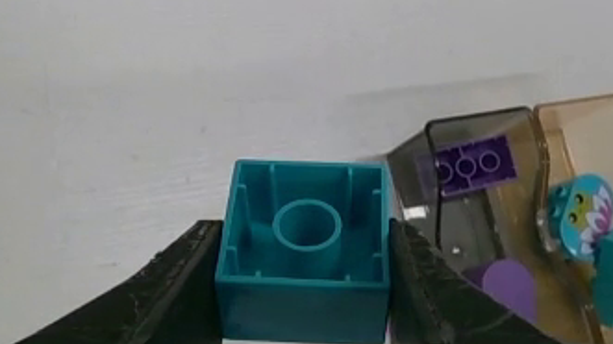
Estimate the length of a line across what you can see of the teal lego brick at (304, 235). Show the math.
True size ≈ 3.5 cm
Edges: (300, 340), (307, 162)
Size in pixels = √((307 - 300)² + (340 - 162)²) = 178 px
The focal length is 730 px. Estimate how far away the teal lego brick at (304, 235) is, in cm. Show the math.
Depth = focal length · true size / size in pixels = 730 · 3.5 / 178 = 14.4 cm
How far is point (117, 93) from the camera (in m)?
0.43
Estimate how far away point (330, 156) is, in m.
0.47
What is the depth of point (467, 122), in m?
0.44
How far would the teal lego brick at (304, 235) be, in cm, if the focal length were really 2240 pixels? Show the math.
Depth = focal length · true size / size in pixels = 2240 · 3.5 / 178 = 44.0 cm
